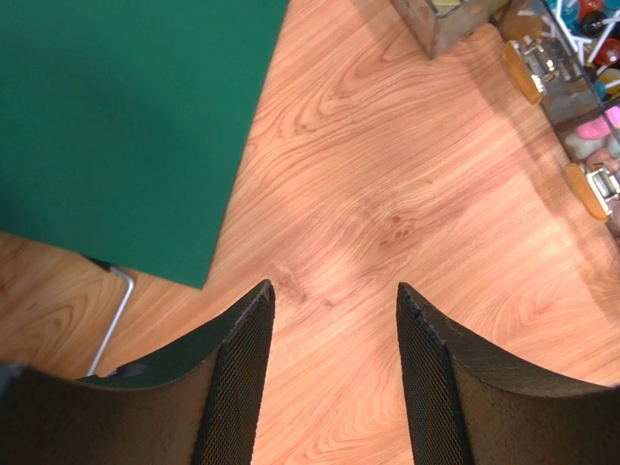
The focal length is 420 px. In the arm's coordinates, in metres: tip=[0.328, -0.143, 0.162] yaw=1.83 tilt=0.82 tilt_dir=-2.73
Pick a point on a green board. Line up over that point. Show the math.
Green board: at (88, 95)
Going straight down, the gripper lands at: (371, 248)
Gap right in the image ~ -0.194 m
Gap up in the image ~ 0.105 m
Image right, in the arm's axes = (cos(yaw), sin(yaw)) = (cos(1.83), sin(1.83)) = (-0.256, 0.967)
Image up, in the arm's axes = (-sin(yaw), cos(yaw)) = (-0.967, -0.256)
Move = gap right * image right + gap up * image up = -0.194 * (-0.256, 0.967) + 0.105 * (-0.967, -0.256) = (-0.052, -0.214) m
New position = tip + move = (0.328, -0.143) + (-0.052, -0.214) = (0.276, -0.357) m
Length of the move = sqrt((-0.052)**2 + (-0.214)**2) = 0.220 m
Already lined up (within 0.02 m)? 0.220 >= 0.02, so no
